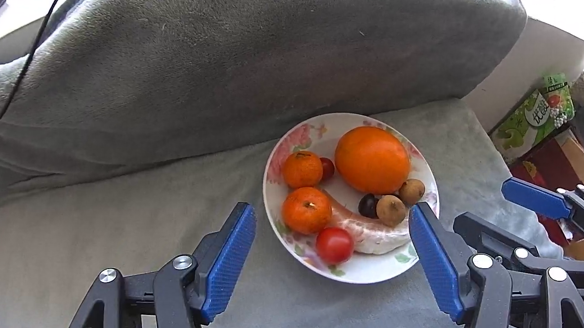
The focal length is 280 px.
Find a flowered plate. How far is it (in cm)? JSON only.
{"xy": [319, 134], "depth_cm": 29.5}
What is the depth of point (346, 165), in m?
0.26
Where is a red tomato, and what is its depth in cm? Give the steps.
Position in the image: (333, 244)
Opposite edges: (317, 253), (351, 236)
Size in the image = sqrt((351 - 317)^2 + (253 - 236)^2) = 38 px
Real size ≈ 3.1 cm
Distance = focal length * real size / size in the image = 280 * 3.1 / 38 = 22.8 cm
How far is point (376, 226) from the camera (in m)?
0.24
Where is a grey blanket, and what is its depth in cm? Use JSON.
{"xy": [208, 53], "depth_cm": 16.6}
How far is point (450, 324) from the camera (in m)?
0.22
